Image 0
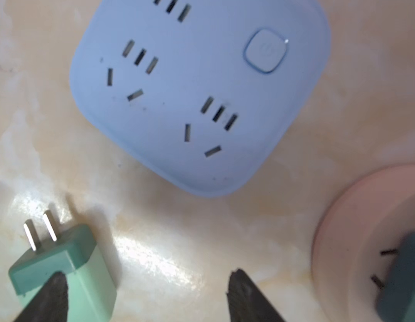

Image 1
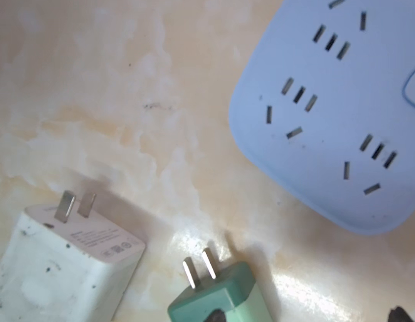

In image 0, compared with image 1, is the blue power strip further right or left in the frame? left
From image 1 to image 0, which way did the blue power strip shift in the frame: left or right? left
